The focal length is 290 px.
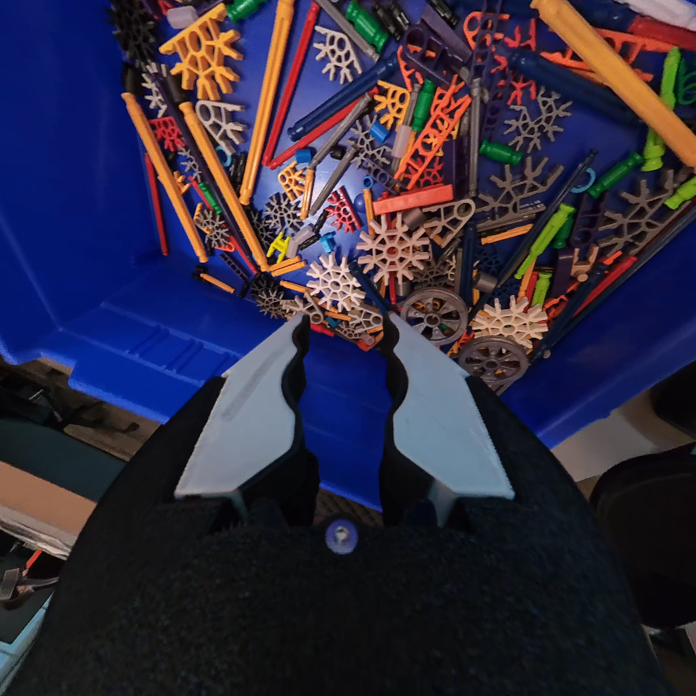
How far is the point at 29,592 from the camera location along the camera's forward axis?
2585 millimetres

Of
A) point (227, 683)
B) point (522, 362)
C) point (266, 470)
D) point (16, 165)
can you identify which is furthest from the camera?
point (522, 362)

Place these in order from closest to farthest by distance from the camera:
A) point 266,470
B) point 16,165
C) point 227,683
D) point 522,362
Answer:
1. point 227,683
2. point 266,470
3. point 16,165
4. point 522,362

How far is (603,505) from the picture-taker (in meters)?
0.149

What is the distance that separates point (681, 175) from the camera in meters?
0.115

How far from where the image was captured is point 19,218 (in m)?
0.129

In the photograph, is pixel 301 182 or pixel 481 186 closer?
pixel 481 186

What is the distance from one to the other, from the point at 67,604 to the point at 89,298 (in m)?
0.183

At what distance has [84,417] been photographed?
2168 mm

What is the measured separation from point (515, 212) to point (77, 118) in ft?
0.661

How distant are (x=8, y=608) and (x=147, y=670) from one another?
16.382 ft

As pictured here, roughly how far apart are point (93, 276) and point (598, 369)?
0.895ft

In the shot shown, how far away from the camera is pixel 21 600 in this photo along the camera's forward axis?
2680mm

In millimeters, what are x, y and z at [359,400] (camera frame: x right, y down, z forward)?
(7, 33, 185)

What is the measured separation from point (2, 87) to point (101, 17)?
56mm

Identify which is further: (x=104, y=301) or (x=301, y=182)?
(x=104, y=301)

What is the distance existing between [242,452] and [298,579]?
3.2cm

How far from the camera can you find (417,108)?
0.392ft

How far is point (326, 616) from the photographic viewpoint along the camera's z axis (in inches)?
1.66

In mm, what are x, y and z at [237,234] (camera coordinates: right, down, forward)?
(-68, -69, 179)

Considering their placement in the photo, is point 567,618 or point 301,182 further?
point 301,182

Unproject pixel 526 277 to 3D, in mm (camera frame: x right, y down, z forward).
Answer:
(93, -37, 155)

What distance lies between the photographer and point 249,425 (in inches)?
3.03
